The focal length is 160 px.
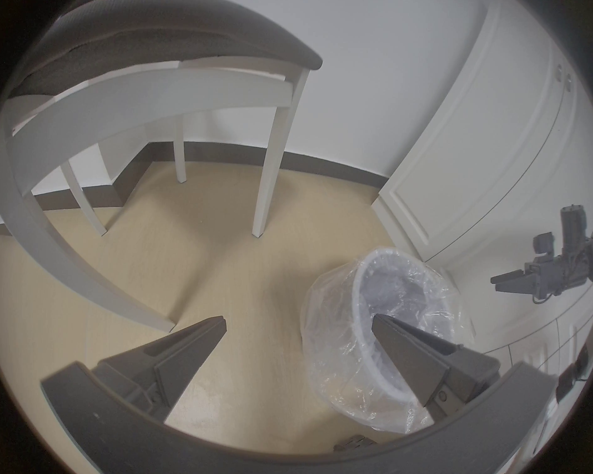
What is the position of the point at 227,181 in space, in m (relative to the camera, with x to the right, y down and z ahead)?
(-0.268, -0.215, 0.578)

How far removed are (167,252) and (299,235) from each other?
0.391m

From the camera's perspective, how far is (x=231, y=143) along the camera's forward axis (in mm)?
592

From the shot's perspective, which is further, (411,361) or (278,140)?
(278,140)

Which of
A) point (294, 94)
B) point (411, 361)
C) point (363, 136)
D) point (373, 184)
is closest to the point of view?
point (411, 361)

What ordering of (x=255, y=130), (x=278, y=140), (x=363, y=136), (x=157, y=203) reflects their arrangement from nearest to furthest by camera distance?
1. (x=278, y=140)
2. (x=157, y=203)
3. (x=255, y=130)
4. (x=363, y=136)

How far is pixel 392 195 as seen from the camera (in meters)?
0.656

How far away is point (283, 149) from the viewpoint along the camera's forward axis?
0.943 ft

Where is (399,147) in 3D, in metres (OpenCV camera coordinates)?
(0.588, -0.515, 0.752)

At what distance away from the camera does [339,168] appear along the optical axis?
81.3 centimetres

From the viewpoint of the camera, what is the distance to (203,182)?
53.8cm

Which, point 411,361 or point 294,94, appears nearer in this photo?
point 411,361

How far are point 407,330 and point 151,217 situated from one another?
1.986 ft

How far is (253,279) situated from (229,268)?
0.067 metres

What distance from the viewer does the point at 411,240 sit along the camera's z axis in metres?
0.574

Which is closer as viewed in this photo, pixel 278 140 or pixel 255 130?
pixel 278 140

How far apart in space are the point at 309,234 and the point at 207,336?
483 mm

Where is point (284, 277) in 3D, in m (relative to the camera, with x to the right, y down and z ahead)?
(-0.031, 0.108, 0.421)

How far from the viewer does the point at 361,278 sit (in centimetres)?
19.3

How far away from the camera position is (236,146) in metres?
0.604

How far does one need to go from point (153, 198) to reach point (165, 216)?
11.0 centimetres

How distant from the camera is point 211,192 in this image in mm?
521

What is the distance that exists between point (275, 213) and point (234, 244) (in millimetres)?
186
